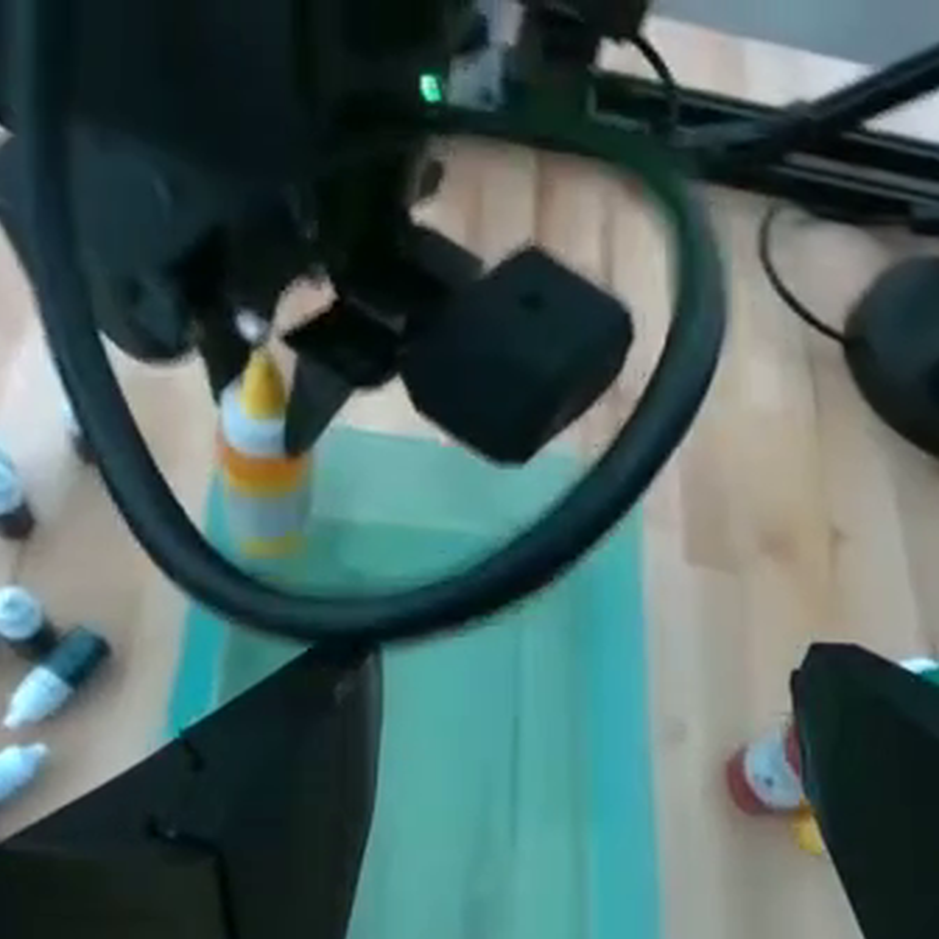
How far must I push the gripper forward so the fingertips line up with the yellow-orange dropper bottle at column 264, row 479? 20.2 cm
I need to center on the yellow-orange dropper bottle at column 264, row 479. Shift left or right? left
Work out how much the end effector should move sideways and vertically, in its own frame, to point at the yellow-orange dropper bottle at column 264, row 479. left 9.8 cm, down 4.1 cm
